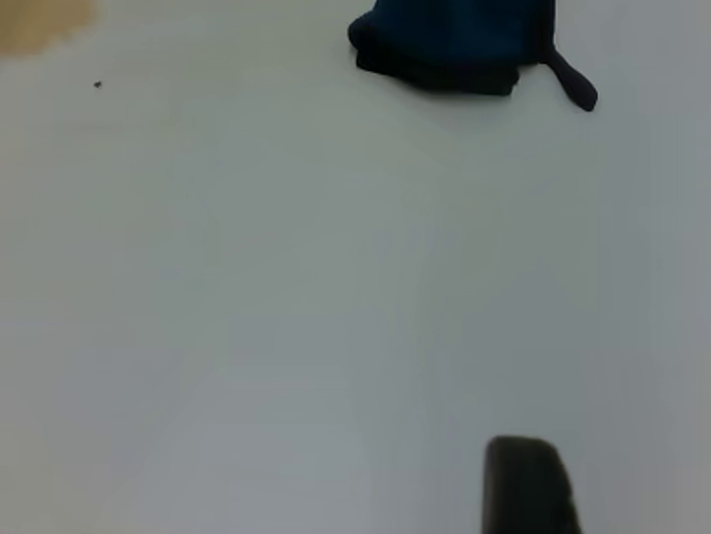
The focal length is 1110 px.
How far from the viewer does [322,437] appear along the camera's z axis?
0.495 meters

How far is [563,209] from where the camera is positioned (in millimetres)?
553

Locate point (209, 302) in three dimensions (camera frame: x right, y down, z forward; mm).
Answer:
(-69, 17, 527)

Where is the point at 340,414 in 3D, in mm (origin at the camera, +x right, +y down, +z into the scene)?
(-7, 66, 500)

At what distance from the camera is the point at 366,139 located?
1.879 ft

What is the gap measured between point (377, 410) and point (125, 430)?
11.2 cm

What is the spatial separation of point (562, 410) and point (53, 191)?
0.885 feet

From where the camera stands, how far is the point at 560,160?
0.568m

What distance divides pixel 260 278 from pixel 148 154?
0.309ft

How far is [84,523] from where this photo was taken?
0.477 metres

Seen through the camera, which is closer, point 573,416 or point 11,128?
point 573,416

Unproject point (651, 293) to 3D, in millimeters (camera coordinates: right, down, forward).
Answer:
(140, 12, 531)

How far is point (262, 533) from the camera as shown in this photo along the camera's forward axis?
47.5 centimetres

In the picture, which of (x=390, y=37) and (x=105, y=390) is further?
(x=390, y=37)

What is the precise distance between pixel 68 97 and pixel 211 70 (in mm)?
77

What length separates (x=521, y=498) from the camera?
110 mm

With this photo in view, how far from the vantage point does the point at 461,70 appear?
1.908 feet

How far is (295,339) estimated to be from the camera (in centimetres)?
51.8

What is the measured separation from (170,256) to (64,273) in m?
0.051

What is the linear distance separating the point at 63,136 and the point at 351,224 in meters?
0.159
